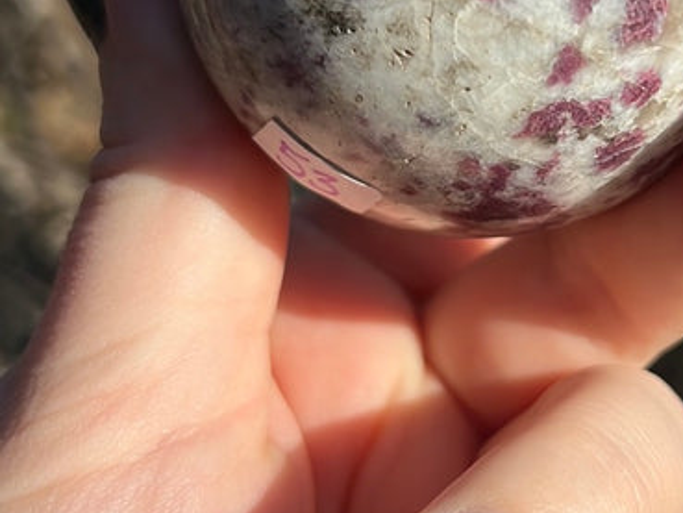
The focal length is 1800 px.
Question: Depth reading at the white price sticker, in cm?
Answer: about 19.5cm

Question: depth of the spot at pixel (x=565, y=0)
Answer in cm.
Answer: about 18.1cm

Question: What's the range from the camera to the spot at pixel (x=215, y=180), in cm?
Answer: about 20.8cm

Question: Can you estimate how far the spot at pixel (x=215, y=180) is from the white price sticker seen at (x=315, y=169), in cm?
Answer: about 1.8cm

